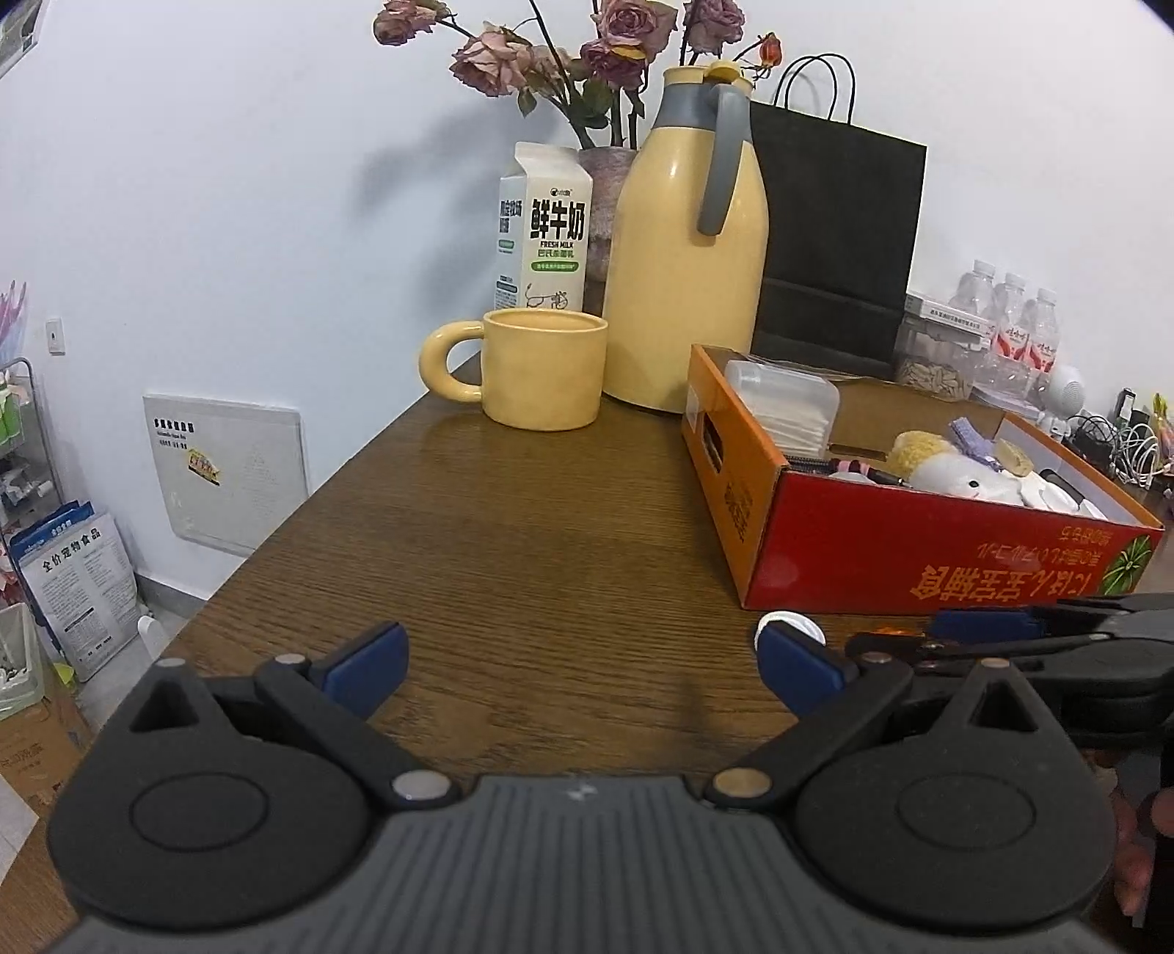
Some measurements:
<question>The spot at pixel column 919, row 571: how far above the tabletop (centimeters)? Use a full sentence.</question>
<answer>Relative to the tabletop, the height of the spot at pixel column 919, row 571 is 3.0 centimetres.</answer>
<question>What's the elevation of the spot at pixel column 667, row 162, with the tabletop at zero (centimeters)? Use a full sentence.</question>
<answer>Measured up from the tabletop, the spot at pixel column 667, row 162 is at 21.3 centimetres.</answer>
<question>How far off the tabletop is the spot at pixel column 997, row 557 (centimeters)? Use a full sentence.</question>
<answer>The spot at pixel column 997, row 557 is 4.1 centimetres above the tabletop.</answer>
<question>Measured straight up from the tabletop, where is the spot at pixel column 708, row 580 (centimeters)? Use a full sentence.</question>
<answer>Relative to the tabletop, the height of the spot at pixel column 708, row 580 is 0.0 centimetres.</answer>
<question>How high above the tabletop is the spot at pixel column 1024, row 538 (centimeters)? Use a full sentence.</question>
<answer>Relative to the tabletop, the height of the spot at pixel column 1024, row 538 is 5.3 centimetres.</answer>
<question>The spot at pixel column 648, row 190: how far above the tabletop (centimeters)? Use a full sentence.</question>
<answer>Relative to the tabletop, the height of the spot at pixel column 648, row 190 is 18.7 centimetres.</answer>
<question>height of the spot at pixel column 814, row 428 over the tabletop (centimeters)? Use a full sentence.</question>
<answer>The spot at pixel column 814, row 428 is 3.0 centimetres above the tabletop.</answer>
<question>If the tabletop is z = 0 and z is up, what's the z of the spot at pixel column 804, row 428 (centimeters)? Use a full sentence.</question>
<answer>The spot at pixel column 804, row 428 is 2.9 centimetres above the tabletop.</answer>
